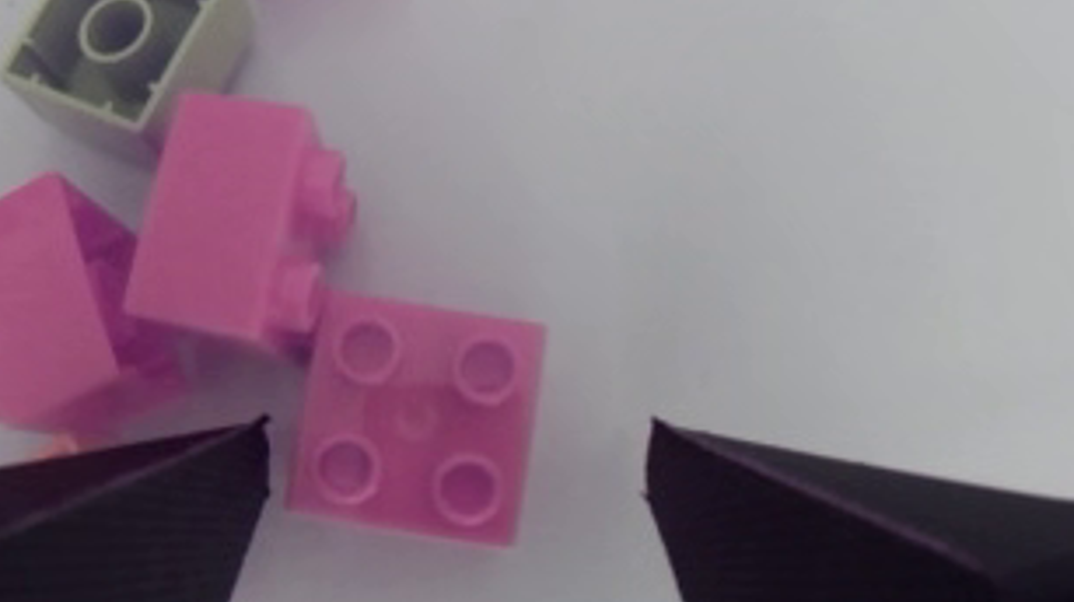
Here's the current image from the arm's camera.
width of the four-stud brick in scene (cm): 3.1
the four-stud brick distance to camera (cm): 10.5
